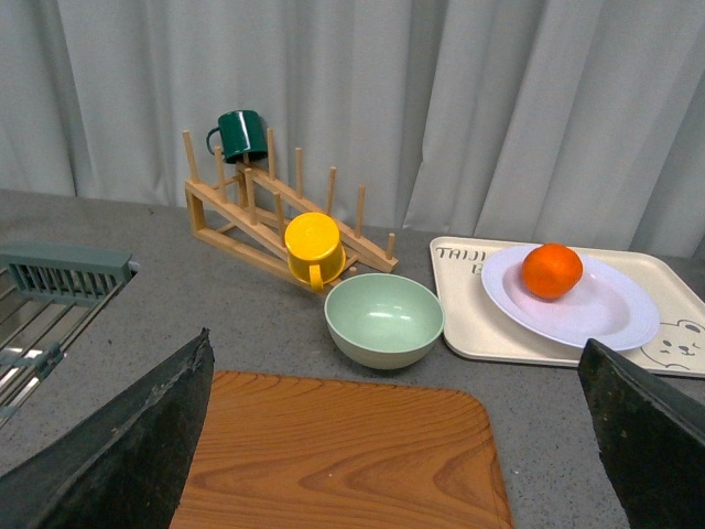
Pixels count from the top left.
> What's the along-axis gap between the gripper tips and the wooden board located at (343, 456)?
Projected onto the approach axis, the distance from the fingertips to the wooden board located at (343, 456) comes to 7 inches.
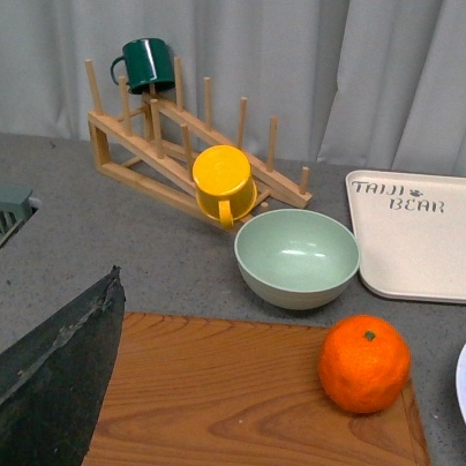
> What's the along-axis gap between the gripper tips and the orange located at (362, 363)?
Projected onto the approach axis, the distance from the fingertips to the orange located at (362, 363) comes to 7 inches.
